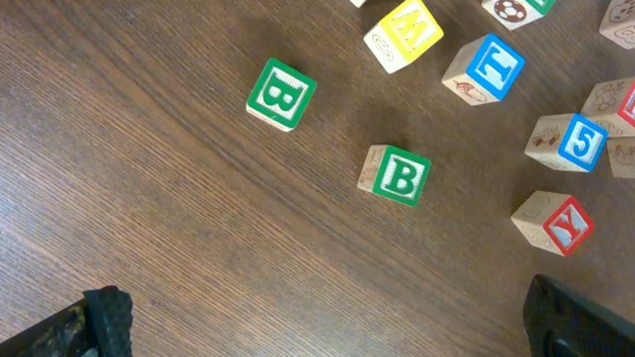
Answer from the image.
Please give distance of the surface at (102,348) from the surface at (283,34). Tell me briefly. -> Estimated: 19.7 centimetres.
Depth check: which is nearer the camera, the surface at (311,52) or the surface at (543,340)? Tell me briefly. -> Pretty sure it's the surface at (543,340).
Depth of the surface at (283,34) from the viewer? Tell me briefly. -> Somewhere near 23.2 centimetres.
